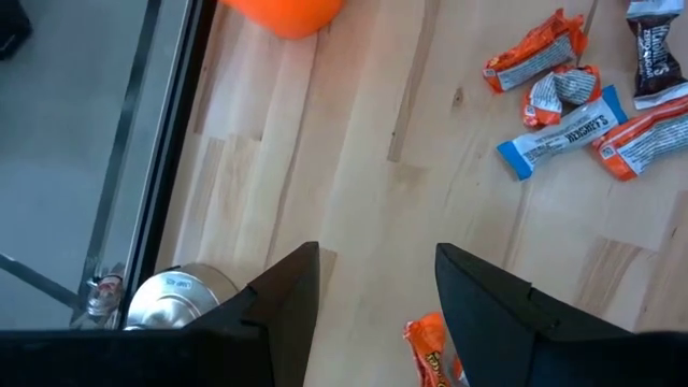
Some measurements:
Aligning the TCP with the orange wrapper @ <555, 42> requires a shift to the right.
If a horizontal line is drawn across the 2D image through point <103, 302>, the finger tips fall above it.
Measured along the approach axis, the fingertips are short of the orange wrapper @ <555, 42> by 18.9 cm.
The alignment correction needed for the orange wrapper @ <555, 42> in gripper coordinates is 14.7 cm right and 7.6 cm up.
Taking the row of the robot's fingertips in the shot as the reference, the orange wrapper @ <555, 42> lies above it.
